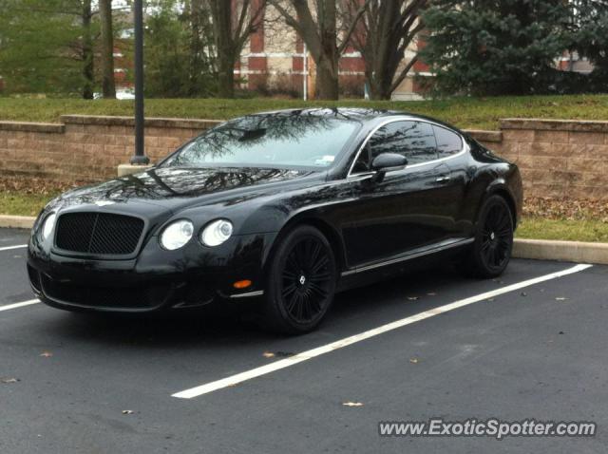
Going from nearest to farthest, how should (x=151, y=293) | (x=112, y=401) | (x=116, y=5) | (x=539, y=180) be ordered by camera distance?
1. (x=112, y=401)
2. (x=151, y=293)
3. (x=539, y=180)
4. (x=116, y=5)

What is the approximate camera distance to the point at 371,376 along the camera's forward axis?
6227 mm

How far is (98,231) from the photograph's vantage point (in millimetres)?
6934

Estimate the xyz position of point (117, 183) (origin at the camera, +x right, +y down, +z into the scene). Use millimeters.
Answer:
(-1362, -315, 7691)

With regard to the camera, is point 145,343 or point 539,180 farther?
point 539,180

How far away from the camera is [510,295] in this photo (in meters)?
8.71

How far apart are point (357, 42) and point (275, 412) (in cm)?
3632

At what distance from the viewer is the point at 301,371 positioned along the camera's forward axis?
633 centimetres

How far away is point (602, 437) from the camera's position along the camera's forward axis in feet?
16.8

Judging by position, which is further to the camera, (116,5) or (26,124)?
(116,5)

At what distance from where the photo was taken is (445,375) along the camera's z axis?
6.23 m

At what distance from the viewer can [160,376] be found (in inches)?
245

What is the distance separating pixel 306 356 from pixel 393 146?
2.44 meters

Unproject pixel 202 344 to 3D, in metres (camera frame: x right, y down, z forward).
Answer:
(-0.68, 0.79, 7.06)

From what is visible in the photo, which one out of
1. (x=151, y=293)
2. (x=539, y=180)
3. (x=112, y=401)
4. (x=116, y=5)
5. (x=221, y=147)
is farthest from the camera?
(x=116, y=5)

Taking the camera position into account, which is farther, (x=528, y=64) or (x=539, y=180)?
(x=528, y=64)

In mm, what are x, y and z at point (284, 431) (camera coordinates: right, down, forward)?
(-96, 1010, 5203)

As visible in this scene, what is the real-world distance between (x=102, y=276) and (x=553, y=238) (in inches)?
225

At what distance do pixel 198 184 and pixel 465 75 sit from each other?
35.7 feet

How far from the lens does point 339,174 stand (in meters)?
7.80

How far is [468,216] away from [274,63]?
208 feet

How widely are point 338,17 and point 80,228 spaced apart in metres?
36.6

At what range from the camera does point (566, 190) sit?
46.2 ft
